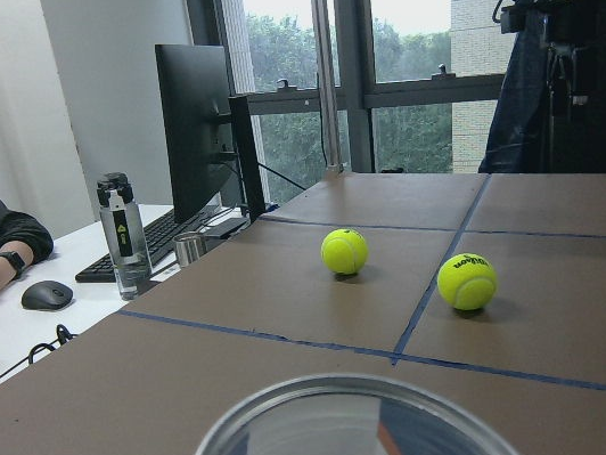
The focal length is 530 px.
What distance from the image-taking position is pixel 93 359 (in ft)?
2.03

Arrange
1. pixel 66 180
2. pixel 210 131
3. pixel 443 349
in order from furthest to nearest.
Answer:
1. pixel 66 180
2. pixel 210 131
3. pixel 443 349

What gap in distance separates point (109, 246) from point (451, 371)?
2.279ft

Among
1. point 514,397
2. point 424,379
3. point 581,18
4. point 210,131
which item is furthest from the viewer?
point 210,131

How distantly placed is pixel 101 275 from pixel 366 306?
680mm

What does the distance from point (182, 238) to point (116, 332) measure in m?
0.30

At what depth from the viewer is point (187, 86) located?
1.02m

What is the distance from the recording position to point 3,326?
95.3 cm

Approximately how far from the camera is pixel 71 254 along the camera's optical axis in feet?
4.34

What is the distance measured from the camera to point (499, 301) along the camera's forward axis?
2.123 feet

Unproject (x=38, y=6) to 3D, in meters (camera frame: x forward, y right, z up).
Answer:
(2.097, -1.028, 0.857)

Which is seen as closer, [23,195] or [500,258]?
[500,258]

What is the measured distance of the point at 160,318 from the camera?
70.5cm

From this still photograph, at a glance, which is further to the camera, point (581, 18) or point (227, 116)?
point (227, 116)

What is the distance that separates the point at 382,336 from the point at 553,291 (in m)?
0.23

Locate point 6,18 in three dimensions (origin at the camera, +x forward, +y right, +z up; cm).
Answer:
(216.0, -118.7, 83.4)

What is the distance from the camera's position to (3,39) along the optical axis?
7.208ft

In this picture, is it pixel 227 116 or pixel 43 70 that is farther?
pixel 43 70

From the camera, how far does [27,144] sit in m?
2.33

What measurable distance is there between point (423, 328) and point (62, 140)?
207.8 centimetres

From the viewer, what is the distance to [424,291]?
69.7 cm

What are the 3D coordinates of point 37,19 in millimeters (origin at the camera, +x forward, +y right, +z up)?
(2117, -1043, 813)

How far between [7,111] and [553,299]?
93.67 inches
